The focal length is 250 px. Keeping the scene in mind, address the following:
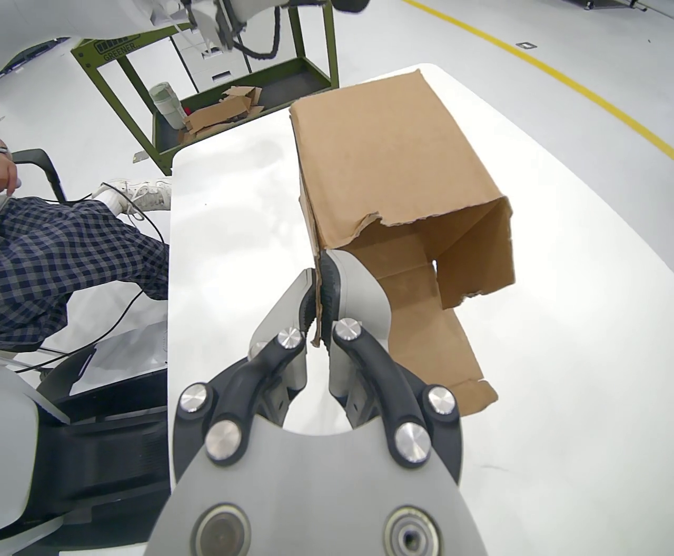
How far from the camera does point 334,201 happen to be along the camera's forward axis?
0.11 meters

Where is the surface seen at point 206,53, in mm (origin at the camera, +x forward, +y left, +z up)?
(1325, 660, 1204)

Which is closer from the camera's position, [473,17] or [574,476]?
[574,476]

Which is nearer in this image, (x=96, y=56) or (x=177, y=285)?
(x=177, y=285)

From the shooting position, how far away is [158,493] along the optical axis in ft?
1.64

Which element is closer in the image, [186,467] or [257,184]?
[186,467]

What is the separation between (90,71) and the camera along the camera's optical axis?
53.2 cm

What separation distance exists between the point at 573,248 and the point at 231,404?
39.1 cm

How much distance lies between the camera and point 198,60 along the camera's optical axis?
133.1cm

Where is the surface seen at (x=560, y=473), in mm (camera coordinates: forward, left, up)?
(190, -204, -176)

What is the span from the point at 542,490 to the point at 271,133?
629 millimetres

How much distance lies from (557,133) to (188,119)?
1.69 metres

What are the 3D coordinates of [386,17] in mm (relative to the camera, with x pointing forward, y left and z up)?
(2117, -560, 2299)

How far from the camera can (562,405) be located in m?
0.21

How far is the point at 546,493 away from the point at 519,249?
24.4 centimetres

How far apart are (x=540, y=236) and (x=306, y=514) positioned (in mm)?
377

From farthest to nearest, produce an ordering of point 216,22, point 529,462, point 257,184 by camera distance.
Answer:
point 257,184, point 529,462, point 216,22

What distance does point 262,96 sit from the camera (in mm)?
966

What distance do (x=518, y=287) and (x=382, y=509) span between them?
0.31 meters

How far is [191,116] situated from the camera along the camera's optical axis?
82.6cm

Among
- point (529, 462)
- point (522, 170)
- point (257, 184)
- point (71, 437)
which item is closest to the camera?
point (529, 462)

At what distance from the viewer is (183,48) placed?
1259 mm

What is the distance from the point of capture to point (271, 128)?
1.661ft
